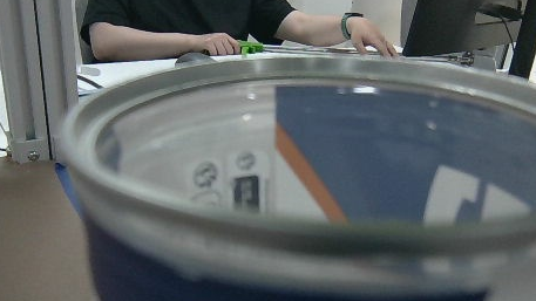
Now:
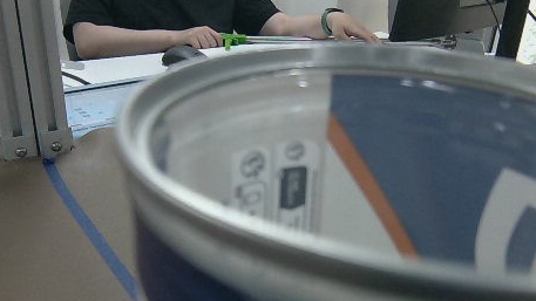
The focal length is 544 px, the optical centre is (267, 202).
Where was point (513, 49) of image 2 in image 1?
[526, 68]
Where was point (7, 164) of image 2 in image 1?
[19, 167]
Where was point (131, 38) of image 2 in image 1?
[149, 40]
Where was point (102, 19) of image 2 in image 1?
[120, 19]
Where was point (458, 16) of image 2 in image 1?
[472, 33]
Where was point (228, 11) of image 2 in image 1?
[244, 18]
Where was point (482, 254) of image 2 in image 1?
hidden
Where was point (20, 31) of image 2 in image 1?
[37, 34]
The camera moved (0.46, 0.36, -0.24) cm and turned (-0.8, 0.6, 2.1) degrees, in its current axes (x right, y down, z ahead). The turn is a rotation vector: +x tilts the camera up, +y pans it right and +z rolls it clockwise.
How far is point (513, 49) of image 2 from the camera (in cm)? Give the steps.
Same point in image 1: (526, 68)
Lens distortion: small
With the camera's turn undone = (526, 68) rotated by (0.8, -0.6, -2.1) degrees = (515, 51)
Parallax in x = 515 - 513 = 2 px, too small to triangulate
Depth ~ 105.3 cm
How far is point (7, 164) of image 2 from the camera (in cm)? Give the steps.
Same point in image 1: (19, 167)
Lens distortion: small
With the camera's turn undone = (19, 167) rotated by (0.8, -0.6, -2.1) degrees = (11, 168)
Parallax in x = 11 - 7 = 4 px, too small to triangulate
Depth ~ 51.3 cm
